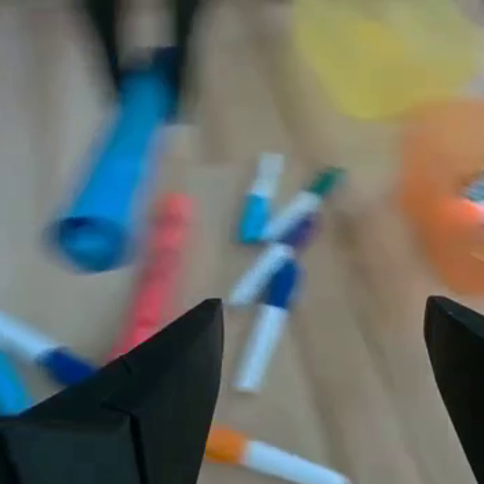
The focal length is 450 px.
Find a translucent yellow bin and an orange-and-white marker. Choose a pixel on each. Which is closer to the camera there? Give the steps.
Translucent yellow bin: at (386, 80), depth: about 36.2 cm
Orange-and-white marker: at (230, 448), depth: about 21.5 cm
Depths: 21.5 < 36.2
Answer: orange-and-white marker
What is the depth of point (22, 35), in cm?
41.4
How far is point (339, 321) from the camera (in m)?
0.273
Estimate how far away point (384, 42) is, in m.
0.482
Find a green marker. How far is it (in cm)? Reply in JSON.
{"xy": [301, 207], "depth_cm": 31.4}
